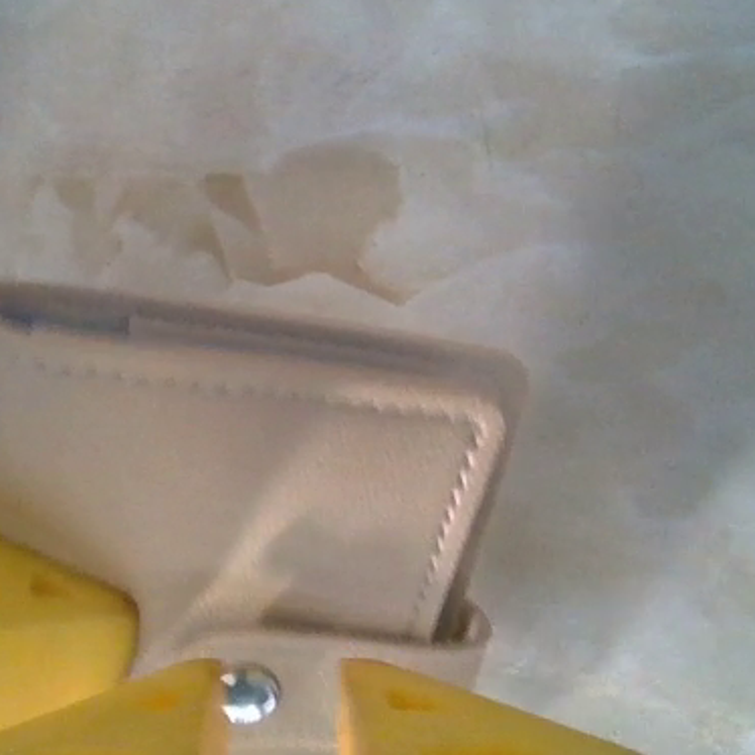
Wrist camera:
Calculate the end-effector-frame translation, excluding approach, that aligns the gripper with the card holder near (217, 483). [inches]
0.3 left, then 0.8 up

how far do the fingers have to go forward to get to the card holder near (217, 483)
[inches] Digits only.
0.7

